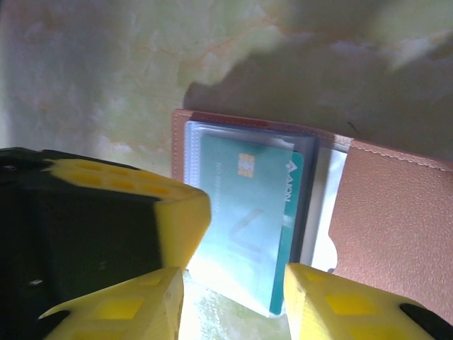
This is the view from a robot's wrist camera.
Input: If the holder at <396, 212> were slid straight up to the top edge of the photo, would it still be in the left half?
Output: no
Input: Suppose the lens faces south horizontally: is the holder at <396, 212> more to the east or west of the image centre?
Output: west
